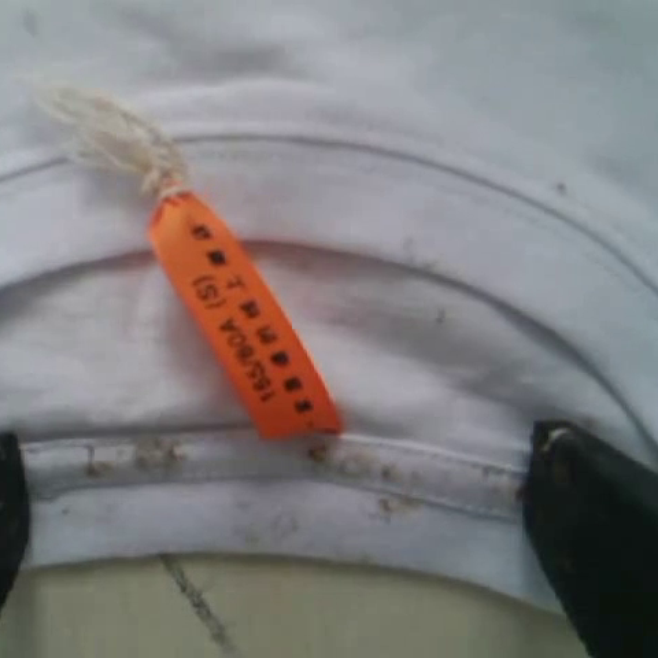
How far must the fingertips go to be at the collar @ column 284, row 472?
approximately 3 mm
